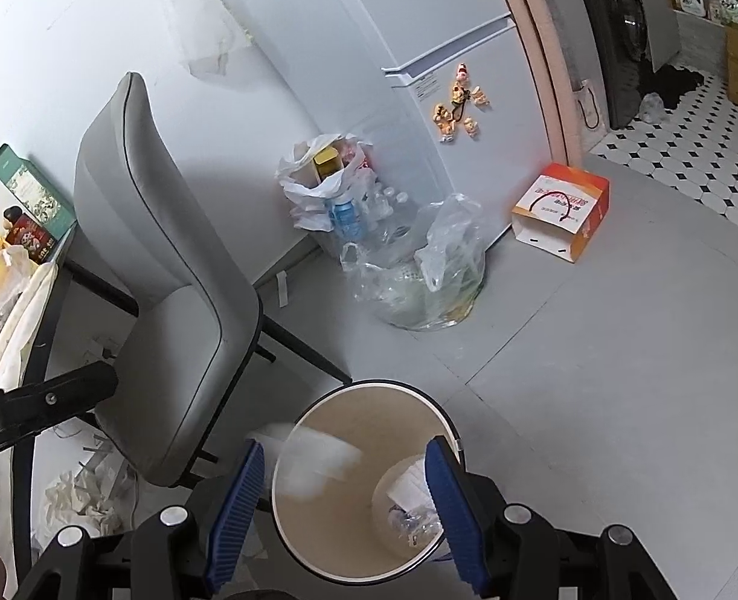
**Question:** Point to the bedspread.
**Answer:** No bedspread in view

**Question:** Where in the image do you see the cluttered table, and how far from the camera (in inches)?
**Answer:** (34, 309), 15 inches

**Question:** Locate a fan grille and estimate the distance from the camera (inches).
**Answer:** Can't see any fan grille

